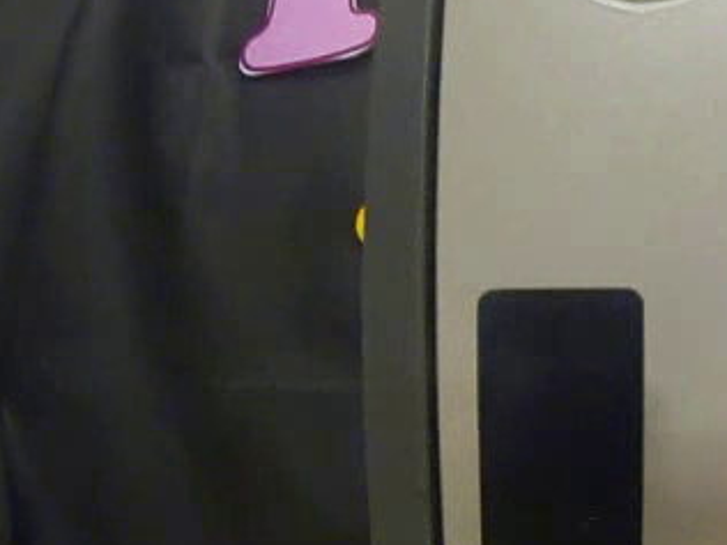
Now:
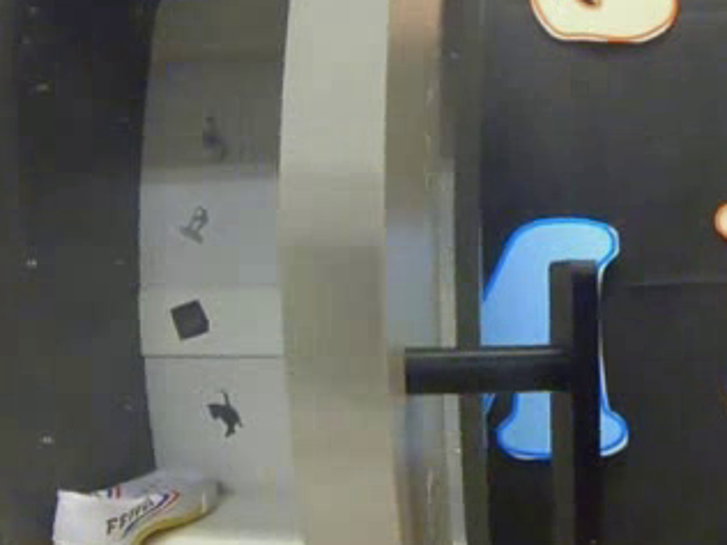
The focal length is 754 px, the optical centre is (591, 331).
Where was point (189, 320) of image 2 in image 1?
hidden
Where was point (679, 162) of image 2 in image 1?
out of view
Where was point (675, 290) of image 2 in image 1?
out of view
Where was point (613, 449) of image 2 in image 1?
out of view
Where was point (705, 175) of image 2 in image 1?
out of view
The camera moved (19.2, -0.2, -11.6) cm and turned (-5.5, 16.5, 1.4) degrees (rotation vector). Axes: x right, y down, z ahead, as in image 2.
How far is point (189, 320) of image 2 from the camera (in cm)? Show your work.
Same point in image 1: hidden, so can't triangulate
Depth ≈ 68.8 cm
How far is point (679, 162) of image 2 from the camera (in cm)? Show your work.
Same point in image 1: out of view, so can't triangulate
Depth ≈ 88.0 cm
